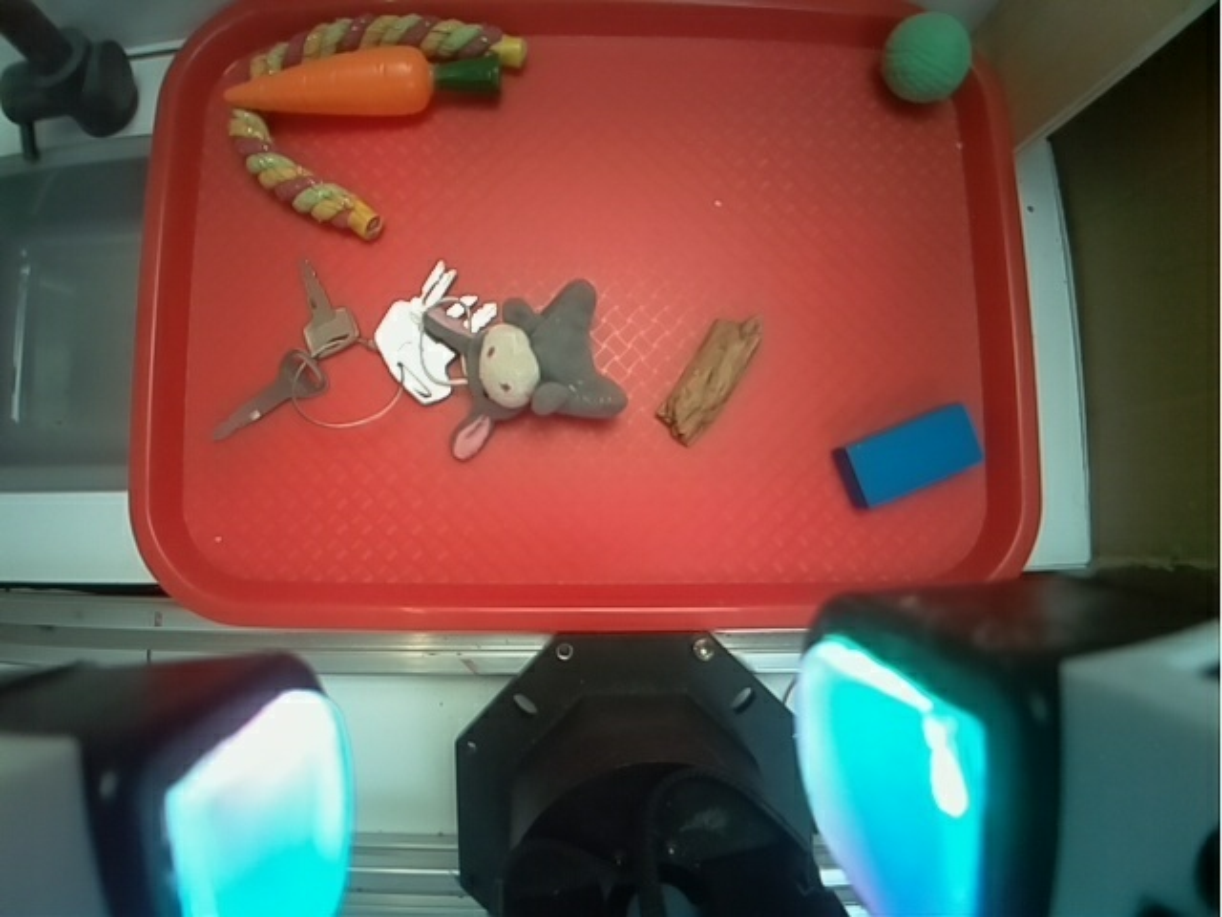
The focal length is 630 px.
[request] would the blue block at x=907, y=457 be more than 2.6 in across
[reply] Nope
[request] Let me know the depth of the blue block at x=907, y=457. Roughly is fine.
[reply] I'd say 28 cm.
